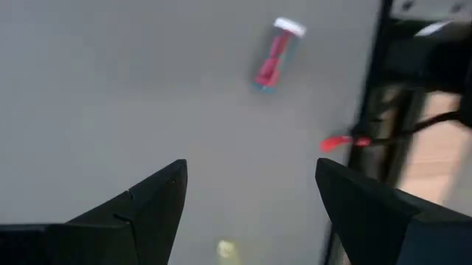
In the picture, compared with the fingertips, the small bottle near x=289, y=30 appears higher.
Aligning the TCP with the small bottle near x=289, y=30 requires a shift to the right.
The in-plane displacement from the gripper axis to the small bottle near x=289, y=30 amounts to 4.0 cm to the right and 6.5 cm up.
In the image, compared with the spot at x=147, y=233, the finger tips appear higher.
